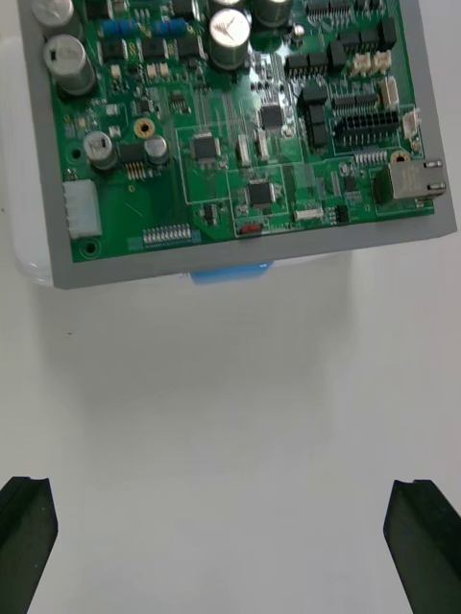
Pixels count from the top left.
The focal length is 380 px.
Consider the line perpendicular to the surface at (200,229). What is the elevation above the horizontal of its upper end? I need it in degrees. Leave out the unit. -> 89
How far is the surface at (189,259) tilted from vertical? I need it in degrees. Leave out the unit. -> 87
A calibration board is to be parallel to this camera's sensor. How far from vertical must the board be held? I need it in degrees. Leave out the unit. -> 86
